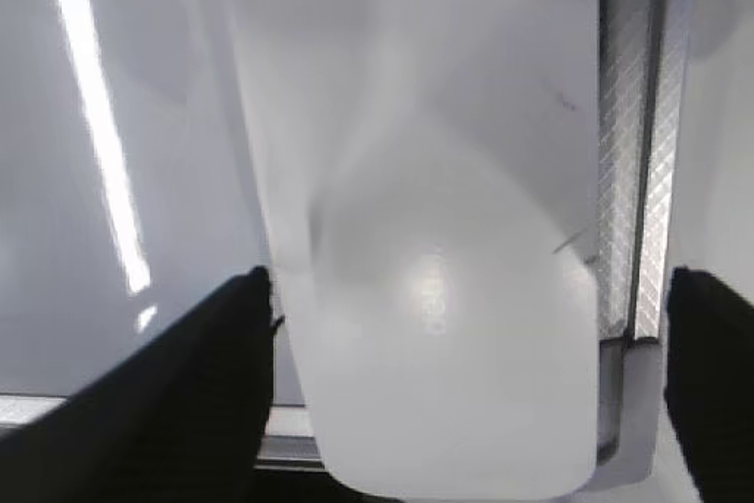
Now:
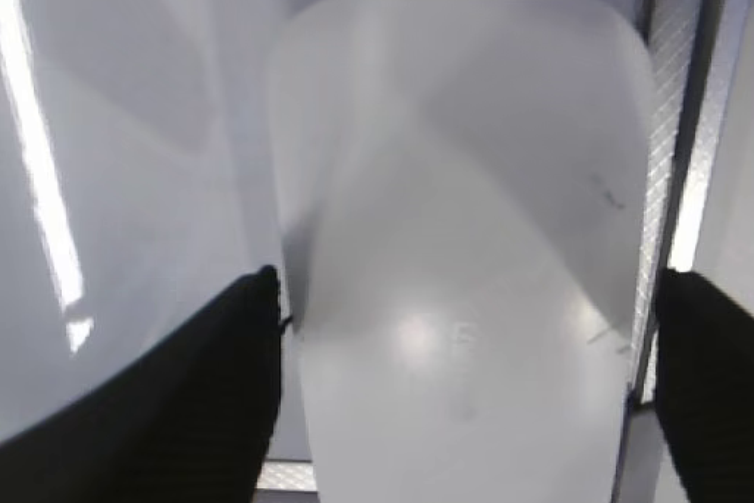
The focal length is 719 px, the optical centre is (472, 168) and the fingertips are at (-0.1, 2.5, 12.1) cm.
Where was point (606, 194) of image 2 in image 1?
[558, 97]
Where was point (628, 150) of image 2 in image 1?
[579, 58]
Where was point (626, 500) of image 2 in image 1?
[626, 445]
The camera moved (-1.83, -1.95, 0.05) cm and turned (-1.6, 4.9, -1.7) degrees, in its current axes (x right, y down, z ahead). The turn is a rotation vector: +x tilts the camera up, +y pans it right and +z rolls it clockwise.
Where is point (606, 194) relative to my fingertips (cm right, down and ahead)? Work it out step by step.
In image 1: (558, 97)
Lens distortion: small
With the camera's turn undone = (558, 97) rotated by (1.6, -4.9, 1.7) degrees = (499, 79)
Parallax in y = 79 - 194 = -115 px
Pixels from centre = 79 - 168 = -89 px
Depth = (focal length * move down - pixels from centre * move ahead) / parallax = (719 * (-1.95) - (-89) * 0.05) / (-115) = (-1402.05 - (-4.45)) / (-115) = -1397.6 / (-115) = 12.2 cm
Right of the camera = (x - centre x) * depth / focal length = (606 - 472) * 12.2 / 719 = 2.3 cm
Down from the camera = (y - centre y) * depth / focal length = (194 - 168) * 12.2 / 719 = 0.4 cm
Offset = (right, down, depth) - fingertips = (2.3, 0.4, 12.2) - (-0.1, 2.5, 12.1) = (2.4, -2.1, 0.1) cm
Between the fingers? no
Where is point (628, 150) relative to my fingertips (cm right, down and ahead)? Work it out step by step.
In image 1: (579, 58)
Lens distortion: small
With the camera's turn undone = (579, 58) rotated by (1.6, -4.9, 1.7) degrees = (521, 41)
Parallax in y = 41 - 150 = -109 px
Pixels from centre = 41 - 168 = -127 px
Depth = (focal length * move down - pixels from centre * move ahead) / parallax = (719 * (-1.95) - (-127) * 0.05) / (-109) = (-1402.05 - (-6.35)) / (-109) = -1395.7 / (-109) = 12.8 cm
Right of the camera = (x - centre x) * depth / focal length = (628 - 472) * 12.8 / 719 = 2.8 cm
Down from the camera = (y - centre y) * depth / focal length = (150 - 168) * 12.8 / 719 = -0.3 cm
Offset = (right, down, depth) - fingertips = (2.8, -0.3, 12.8) - (-0.1, 2.5, 12.1) = (2.9, -2.8, 0.7) cm
Between the fingers? no
